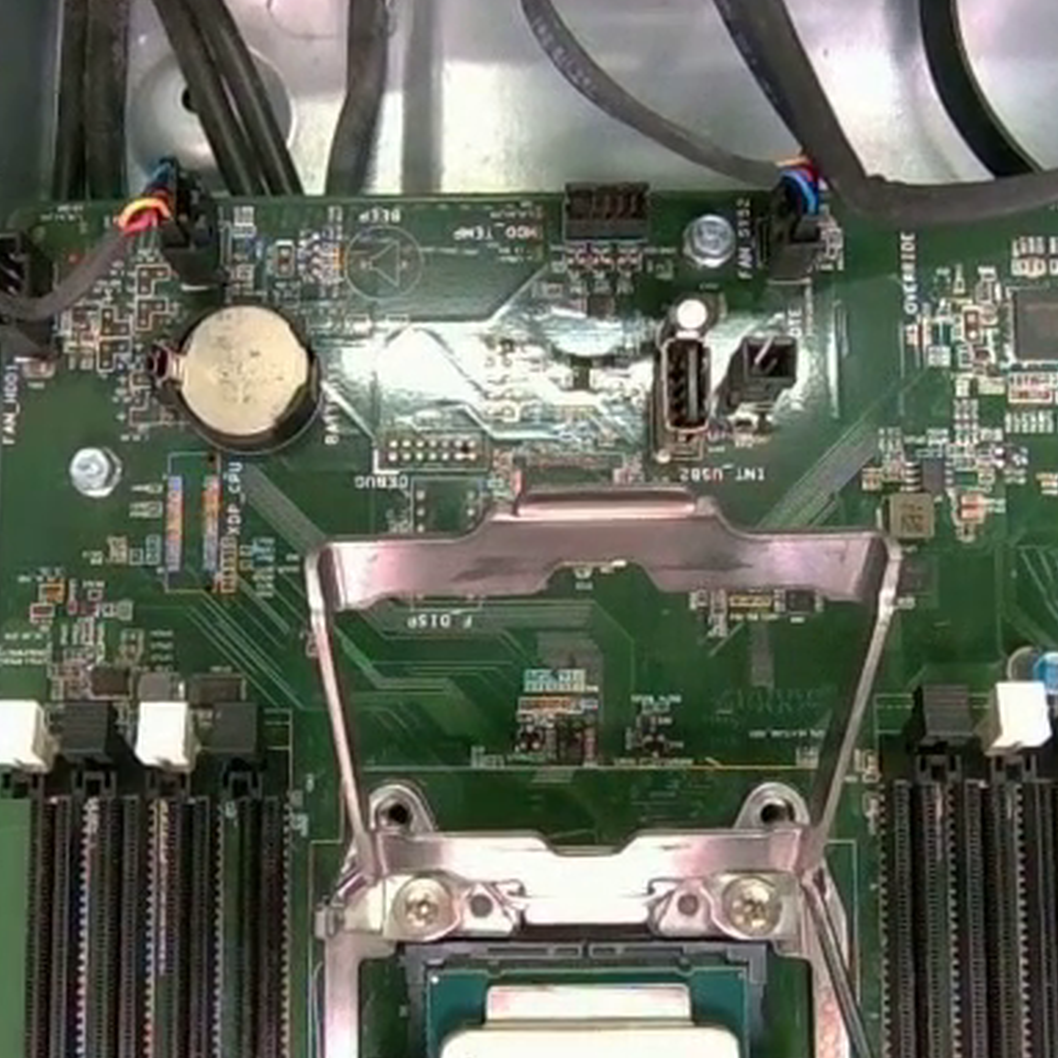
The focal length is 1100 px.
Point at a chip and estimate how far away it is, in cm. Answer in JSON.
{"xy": [1051, 318], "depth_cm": 16.5}
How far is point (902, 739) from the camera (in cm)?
15.8
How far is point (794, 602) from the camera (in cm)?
16.3
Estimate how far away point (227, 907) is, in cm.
15.8
